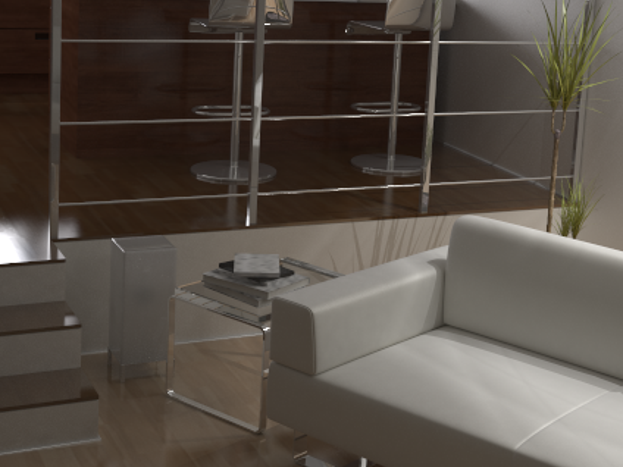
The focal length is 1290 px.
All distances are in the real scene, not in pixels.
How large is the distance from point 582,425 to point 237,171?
2.74m

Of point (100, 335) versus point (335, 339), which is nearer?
point (335, 339)

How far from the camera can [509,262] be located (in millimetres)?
4053

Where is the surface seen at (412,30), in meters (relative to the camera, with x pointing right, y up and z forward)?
(0.46, 0.94, 5.90)

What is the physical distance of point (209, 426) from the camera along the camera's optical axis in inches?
172

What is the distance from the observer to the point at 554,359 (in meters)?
3.95

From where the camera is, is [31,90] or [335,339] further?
[31,90]

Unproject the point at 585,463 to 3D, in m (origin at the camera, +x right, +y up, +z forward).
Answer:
(0.70, -0.58, 3.27)

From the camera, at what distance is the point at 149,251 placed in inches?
182

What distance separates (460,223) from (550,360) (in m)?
0.56

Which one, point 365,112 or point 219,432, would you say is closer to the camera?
point 219,432

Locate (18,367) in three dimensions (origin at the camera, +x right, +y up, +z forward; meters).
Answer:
(-0.94, -0.43, 4.35)

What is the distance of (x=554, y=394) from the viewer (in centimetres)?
366

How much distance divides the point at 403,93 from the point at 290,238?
1.73m

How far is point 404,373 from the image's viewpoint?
149 inches

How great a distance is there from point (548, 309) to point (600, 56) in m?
1.85

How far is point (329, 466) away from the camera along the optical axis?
4097mm

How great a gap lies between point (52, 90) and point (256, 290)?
41.9 inches

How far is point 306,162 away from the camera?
621 cm

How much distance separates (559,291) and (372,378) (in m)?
0.64

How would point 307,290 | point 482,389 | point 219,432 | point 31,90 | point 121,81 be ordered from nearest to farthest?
point 482,389 < point 307,290 < point 219,432 < point 121,81 < point 31,90

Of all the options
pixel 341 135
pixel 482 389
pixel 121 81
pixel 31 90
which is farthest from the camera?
pixel 31 90

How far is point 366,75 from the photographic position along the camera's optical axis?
6.51 metres
